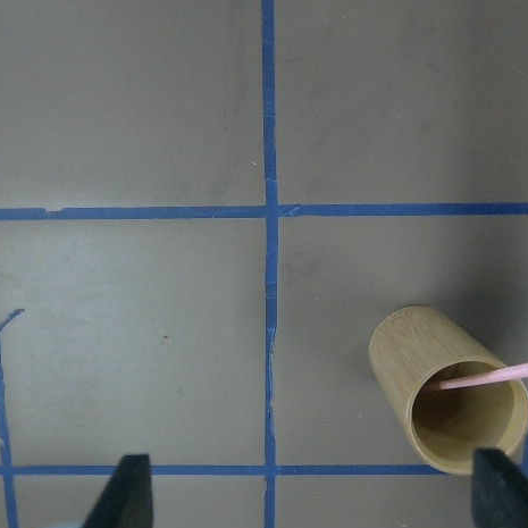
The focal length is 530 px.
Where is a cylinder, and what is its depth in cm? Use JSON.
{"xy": [419, 346], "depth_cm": 37.0}
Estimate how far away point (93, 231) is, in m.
0.446
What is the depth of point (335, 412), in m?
0.476
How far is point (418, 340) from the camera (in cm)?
38.1
